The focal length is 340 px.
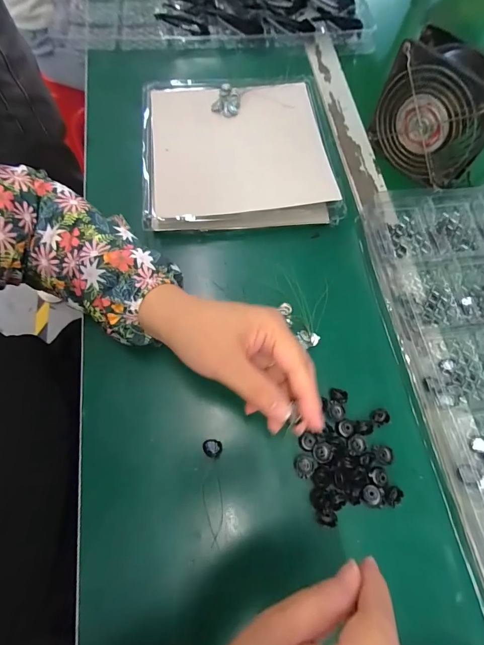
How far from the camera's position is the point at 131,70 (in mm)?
458

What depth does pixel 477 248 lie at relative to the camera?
35.2cm

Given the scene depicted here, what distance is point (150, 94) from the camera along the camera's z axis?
1.360 feet

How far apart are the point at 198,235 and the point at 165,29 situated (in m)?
0.327

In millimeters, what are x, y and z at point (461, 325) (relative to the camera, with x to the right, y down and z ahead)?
(206, 3, 317)

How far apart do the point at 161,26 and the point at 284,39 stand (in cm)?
17.4

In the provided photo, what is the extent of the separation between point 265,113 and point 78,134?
85.4cm

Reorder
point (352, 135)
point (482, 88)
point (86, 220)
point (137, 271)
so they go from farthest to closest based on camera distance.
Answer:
point (352, 135) > point (482, 88) > point (86, 220) > point (137, 271)

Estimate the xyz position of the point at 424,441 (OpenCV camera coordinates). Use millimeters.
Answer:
(159, 104, 294)

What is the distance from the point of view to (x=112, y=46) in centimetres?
45.7

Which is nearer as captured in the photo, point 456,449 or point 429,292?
point 456,449

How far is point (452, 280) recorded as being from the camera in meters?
0.335

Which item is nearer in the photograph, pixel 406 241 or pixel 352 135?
pixel 406 241

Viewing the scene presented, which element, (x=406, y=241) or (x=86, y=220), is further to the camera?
(x=406, y=241)

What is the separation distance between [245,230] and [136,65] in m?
0.308

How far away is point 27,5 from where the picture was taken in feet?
2.515

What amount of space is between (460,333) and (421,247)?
94 millimetres

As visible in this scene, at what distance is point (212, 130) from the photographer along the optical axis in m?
0.396

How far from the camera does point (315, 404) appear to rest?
21.8 cm

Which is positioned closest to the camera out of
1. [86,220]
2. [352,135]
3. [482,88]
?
[86,220]

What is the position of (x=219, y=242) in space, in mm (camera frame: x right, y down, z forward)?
(-25, -88, 368)

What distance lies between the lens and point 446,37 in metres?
0.335

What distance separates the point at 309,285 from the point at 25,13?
0.978 metres
